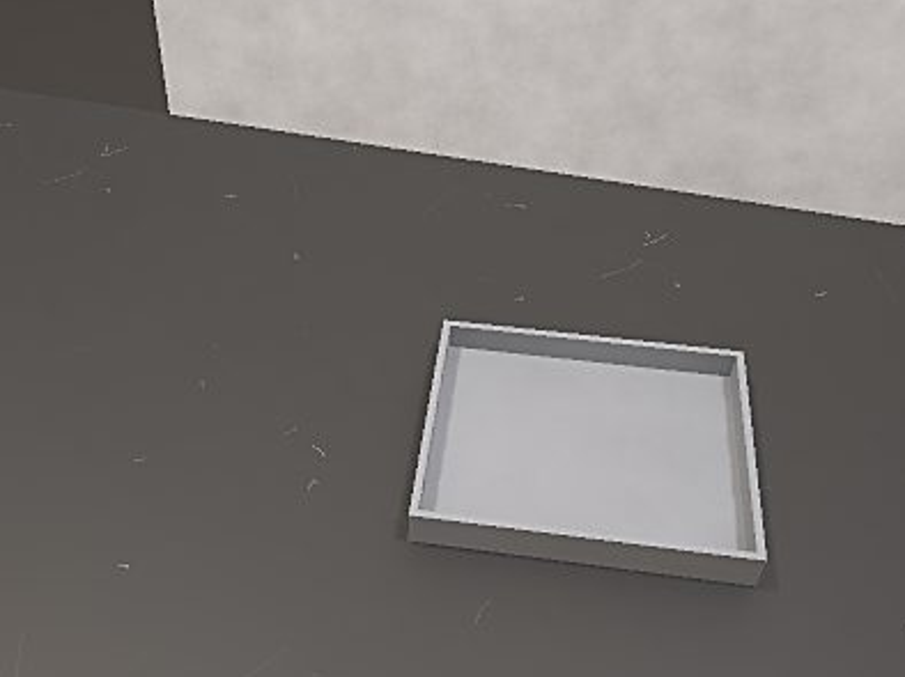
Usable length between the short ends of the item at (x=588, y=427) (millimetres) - 114 millimeters
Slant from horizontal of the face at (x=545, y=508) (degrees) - 0 deg
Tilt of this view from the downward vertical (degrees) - 48 deg
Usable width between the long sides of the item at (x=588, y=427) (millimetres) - 98 millimeters
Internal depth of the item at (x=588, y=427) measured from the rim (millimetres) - 12 millimeters
